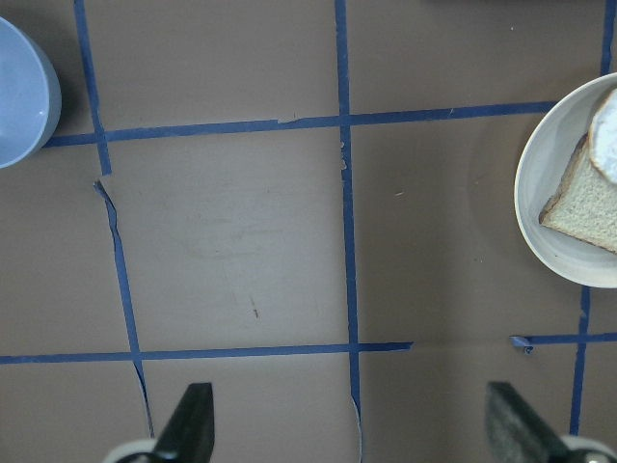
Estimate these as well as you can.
Would someone who claims the plate at (581, 262) lies left of the image centre be mistaken?
A) no
B) yes
-> B
If a hook dragged the plate at (581, 262) horizontally until it lined up with the picture's centre, would it move right or left?
A) right
B) left
-> B
